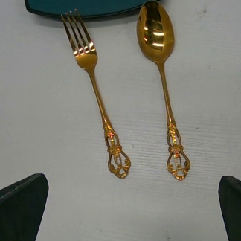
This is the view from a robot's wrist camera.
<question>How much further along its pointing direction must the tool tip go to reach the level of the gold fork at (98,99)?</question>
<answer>about 17.8 cm</answer>
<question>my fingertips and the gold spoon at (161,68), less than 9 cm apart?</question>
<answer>no</answer>
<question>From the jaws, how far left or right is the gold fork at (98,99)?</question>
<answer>left: 4.8 cm</answer>
